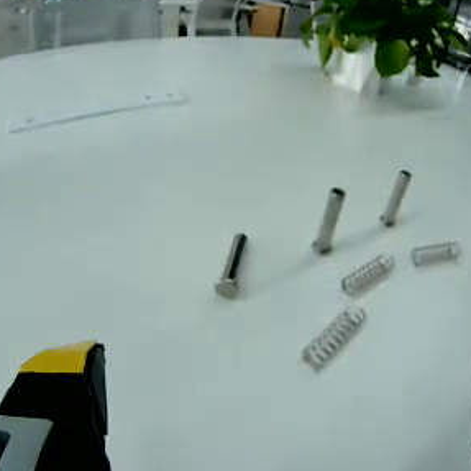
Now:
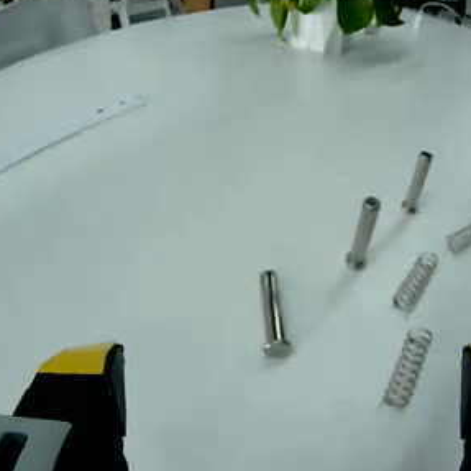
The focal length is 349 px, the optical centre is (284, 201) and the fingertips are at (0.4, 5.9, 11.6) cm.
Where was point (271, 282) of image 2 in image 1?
[241, 242]
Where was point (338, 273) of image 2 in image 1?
[303, 253]
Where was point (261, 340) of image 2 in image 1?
[217, 279]
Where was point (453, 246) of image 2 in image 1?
[416, 259]
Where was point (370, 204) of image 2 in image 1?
[336, 193]
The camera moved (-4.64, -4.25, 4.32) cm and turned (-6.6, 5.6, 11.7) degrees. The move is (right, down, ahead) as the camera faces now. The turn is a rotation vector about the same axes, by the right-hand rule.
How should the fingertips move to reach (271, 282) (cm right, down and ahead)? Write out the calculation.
In image 1: (241, 242)
Lens distortion: small
Without the rotation = (241, 242) rotated by (6.6, -5.6, -11.7) degrees = (212, 214)
Disparity in y = 214 - 282 = -68 px
Pixels from centre = 214 - 201 = 13 px
Depth = (focal length · move down - pixels from centre · move ahead) / disparity = (349 · (-4.25) - 13 · 4.32) / (-68) = (-1483.25 - 56.16) / (-68) = -1539.41 / (-68) = 22.6 cm
Right of the camera = (x - centre x) · depth / focal length = (271 - 284) · 22.6 / 349 = -0.8 cm
Down from the camera = (y - centre y) · depth / focal length = (282 - 201) · 22.6 / 349 = 5.2 cm
Offset = (right, down, depth) - fingertips = (-0.8, 5.2, 22.6) - (0.4, 5.9, 11.6) = (-1.2, -0.7, 11.0) cm
Between the fingers? no
